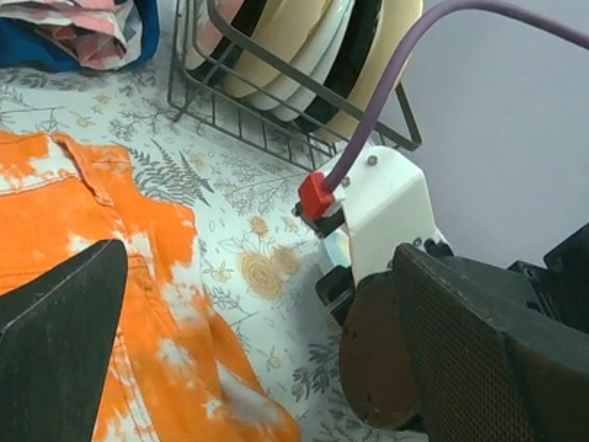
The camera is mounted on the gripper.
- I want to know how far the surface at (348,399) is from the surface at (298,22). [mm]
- 359mm
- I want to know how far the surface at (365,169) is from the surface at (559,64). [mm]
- 515mm
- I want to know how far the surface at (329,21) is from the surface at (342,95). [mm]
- 74mm
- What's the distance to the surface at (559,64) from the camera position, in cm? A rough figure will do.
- 70cm
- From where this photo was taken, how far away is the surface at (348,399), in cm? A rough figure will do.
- 23cm
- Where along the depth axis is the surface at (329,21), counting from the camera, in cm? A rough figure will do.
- 49cm
